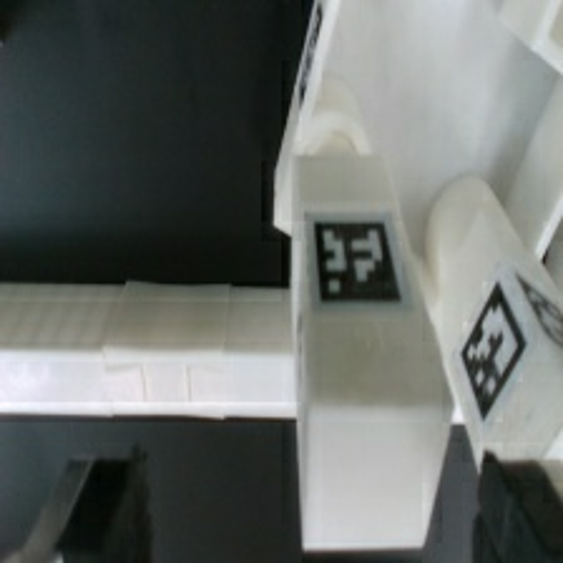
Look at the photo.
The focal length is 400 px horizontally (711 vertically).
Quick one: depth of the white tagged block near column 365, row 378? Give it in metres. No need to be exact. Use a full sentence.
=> Looking through the camera, the white tagged block near column 365, row 378 is about 0.08 metres away.
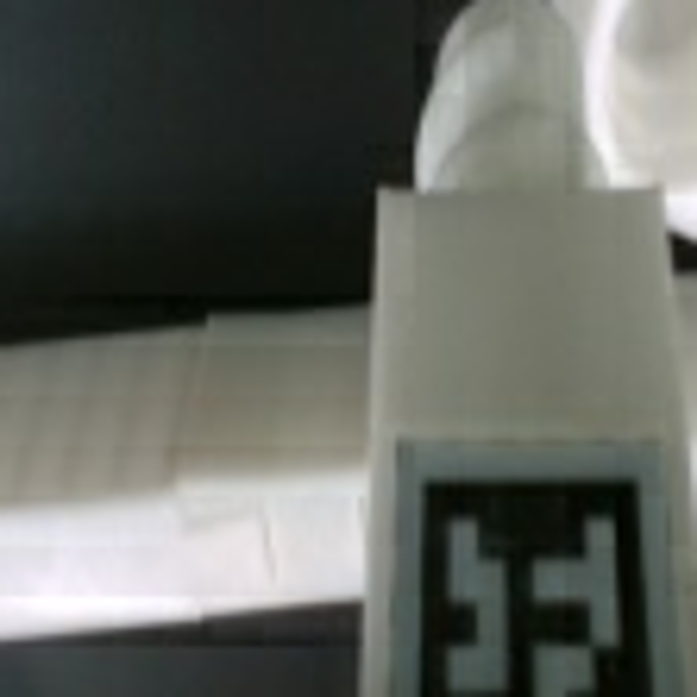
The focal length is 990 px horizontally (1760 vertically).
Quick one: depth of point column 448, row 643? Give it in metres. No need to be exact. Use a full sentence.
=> Looking through the camera, point column 448, row 643 is about 0.07 metres away.
